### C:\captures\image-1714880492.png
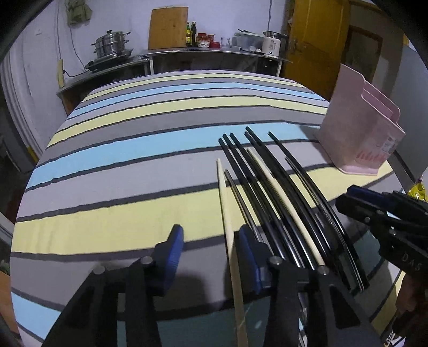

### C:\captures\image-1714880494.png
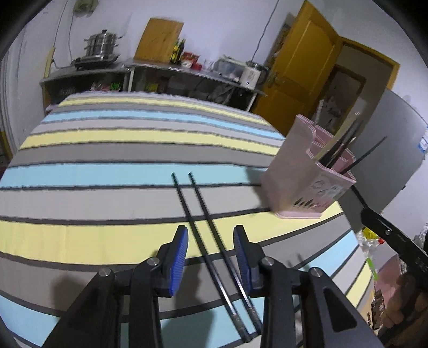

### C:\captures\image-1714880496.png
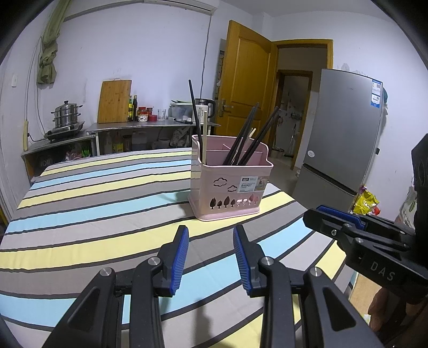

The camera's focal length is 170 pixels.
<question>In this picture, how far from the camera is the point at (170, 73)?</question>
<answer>The range from the camera to the point at (170, 73) is 141.0 cm.</answer>
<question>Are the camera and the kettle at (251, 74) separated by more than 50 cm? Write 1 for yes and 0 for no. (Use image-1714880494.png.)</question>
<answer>1</answer>
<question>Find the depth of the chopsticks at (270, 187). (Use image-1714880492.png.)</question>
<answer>The picture puts the chopsticks at (270, 187) at a depth of 16.0 cm.</answer>
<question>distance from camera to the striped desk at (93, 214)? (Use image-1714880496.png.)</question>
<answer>The depth of the striped desk at (93, 214) is 26.8 cm.</answer>
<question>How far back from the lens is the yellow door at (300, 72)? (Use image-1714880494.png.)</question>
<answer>The yellow door at (300, 72) is at a depth of 130.3 cm.</answer>
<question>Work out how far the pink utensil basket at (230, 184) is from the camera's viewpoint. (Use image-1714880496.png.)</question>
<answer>The pink utensil basket at (230, 184) has a depth from the camera of 29.1 cm.</answer>
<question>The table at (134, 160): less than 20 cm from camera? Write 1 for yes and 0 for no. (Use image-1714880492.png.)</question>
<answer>1</answer>
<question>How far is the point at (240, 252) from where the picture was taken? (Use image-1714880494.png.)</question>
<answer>The point at (240, 252) lies at roughly 8.7 cm from the camera.</answer>
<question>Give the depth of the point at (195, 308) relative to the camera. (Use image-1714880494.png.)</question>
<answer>Measured from the camera, the point at (195, 308) is 11.8 cm away.</answer>
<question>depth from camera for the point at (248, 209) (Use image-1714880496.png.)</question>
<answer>The point at (248, 209) lies at roughly 34.1 cm from the camera.</answer>
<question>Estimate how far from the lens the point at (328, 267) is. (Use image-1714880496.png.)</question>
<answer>The point at (328, 267) lies at roughly 21.7 cm from the camera.</answer>
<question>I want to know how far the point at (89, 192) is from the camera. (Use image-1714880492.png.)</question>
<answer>The depth of the point at (89, 192) is 14.2 cm.</answer>
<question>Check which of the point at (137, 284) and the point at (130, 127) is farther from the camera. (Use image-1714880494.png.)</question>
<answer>Of the point at (137, 284) and the point at (130, 127), the more remote from the camera is the point at (130, 127).</answer>
